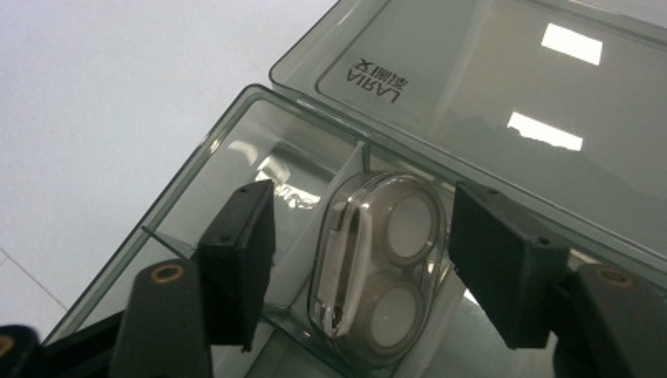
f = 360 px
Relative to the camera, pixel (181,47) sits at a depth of 19.8 cm.
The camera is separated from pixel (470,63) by 17.3 cm.
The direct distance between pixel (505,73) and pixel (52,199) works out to 22.7 cm.
